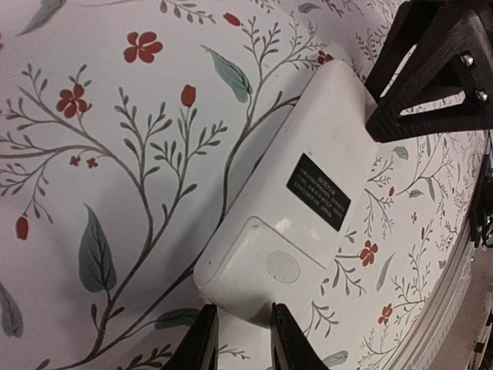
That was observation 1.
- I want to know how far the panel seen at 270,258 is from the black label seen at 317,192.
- 34 millimetres
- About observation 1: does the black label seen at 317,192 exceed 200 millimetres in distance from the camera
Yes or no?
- no
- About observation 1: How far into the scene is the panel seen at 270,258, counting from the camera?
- 94 millimetres
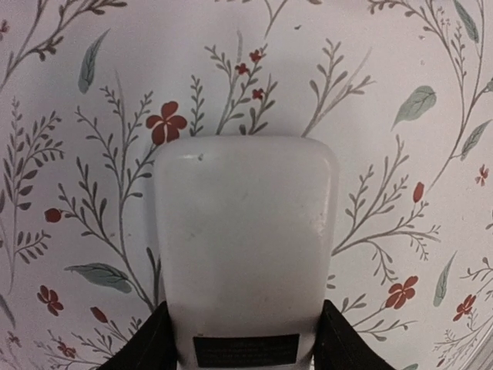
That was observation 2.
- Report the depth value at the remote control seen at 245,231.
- 71 millimetres
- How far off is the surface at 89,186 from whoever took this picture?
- 87 millimetres
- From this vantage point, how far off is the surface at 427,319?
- 104 millimetres
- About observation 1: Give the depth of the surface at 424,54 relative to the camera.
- 88 millimetres
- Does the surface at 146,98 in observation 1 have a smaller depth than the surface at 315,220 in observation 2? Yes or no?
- no
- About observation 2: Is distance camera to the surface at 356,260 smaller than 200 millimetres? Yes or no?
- yes
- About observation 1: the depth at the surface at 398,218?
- 170 millimetres
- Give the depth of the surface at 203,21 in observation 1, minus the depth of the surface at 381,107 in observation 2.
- 22 millimetres
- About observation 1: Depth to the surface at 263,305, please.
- 92 millimetres
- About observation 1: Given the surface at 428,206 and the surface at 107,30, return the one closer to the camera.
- the surface at 107,30
